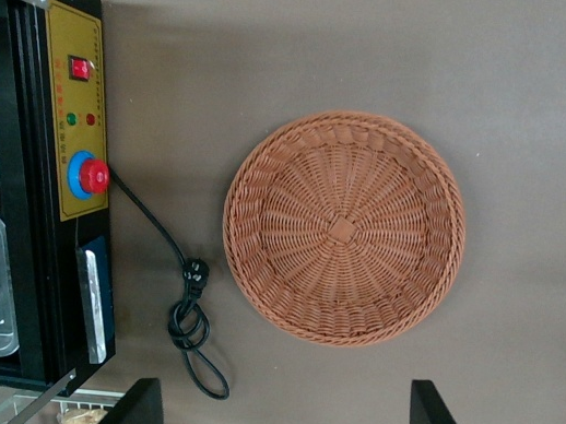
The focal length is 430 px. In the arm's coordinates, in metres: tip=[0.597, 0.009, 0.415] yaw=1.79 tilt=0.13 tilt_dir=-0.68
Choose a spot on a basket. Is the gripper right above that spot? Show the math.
Basket: at (344, 227)
Going straight down, the gripper lands at: (341, 216)
Offset right in the image ≈ 0.005 m
Offset up in the image ≈ -0.015 m
Image right, in the arm's axes = (cos(yaw), sin(yaw)) = (cos(1.79), sin(1.79)) = (-0.217, 0.976)
Image up, in the arm's axes = (-sin(yaw), cos(yaw)) = (-0.976, -0.217)
Move = offset right · image right + offset up · image up = 0.005 · (-0.217, 0.976) + (-0.015) · (-0.976, -0.217) = (0.014, 0.008) m
New position = tip + move = (0.597, 0.009) + (0.014, 0.008) = (0.611, 0.017) m
Length of the move = √(0.014² + 0.008²) = 0.016 m
Lined up (within 0.02 m)? 0.016 < 0.02, so yes
